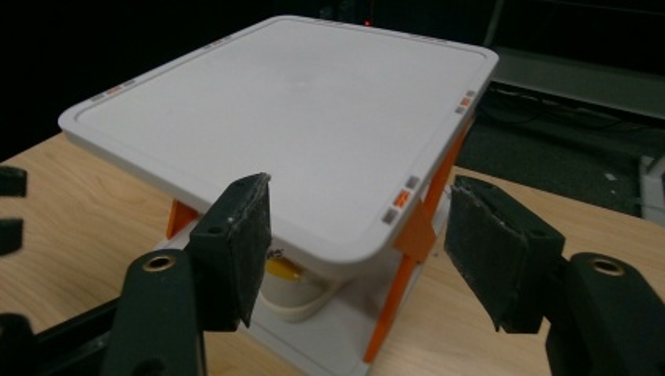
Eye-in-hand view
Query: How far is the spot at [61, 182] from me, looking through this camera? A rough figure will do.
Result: 44 cm
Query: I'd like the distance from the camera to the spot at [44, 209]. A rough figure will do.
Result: 41 cm
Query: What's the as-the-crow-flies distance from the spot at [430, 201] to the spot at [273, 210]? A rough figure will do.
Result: 14 cm
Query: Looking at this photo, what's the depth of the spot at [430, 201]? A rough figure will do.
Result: 26 cm
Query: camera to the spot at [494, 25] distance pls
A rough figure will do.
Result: 151 cm
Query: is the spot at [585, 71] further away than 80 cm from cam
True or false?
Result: true
